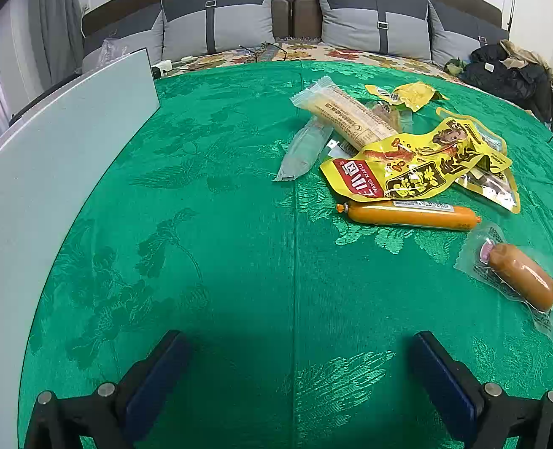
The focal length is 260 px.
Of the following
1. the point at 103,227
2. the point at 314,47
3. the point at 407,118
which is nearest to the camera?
the point at 103,227

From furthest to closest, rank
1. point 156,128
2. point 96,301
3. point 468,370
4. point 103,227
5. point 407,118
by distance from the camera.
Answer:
point 156,128 > point 407,118 > point 103,227 > point 96,301 > point 468,370

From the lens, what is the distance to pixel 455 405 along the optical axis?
0.05 metres

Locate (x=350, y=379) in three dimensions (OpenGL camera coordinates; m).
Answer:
(0.032, -0.067, -0.096)

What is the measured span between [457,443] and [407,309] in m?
0.08

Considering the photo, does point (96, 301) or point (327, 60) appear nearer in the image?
point (96, 301)

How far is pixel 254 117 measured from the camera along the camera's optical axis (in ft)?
0.89

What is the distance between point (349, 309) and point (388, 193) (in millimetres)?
84

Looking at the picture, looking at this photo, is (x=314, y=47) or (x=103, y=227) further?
(x=314, y=47)

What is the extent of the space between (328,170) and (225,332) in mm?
130

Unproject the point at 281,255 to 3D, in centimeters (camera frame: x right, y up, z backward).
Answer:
(0.3, -1.7, -14.4)

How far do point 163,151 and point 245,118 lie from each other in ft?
0.32

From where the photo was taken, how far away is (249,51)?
95.8 cm

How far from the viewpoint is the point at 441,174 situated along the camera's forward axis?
6.25 inches

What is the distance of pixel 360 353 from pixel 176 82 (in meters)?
0.55

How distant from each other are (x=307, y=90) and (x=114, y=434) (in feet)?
0.84

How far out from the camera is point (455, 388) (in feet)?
0.18

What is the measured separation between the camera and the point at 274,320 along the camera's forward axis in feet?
0.39

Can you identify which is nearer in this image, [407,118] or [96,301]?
[96,301]

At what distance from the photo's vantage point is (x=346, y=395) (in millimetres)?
91

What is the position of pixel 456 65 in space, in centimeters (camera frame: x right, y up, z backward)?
(83.6, 82.5, -86.3)

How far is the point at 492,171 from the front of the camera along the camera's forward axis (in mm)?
156

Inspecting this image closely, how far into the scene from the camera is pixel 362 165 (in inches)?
6.80
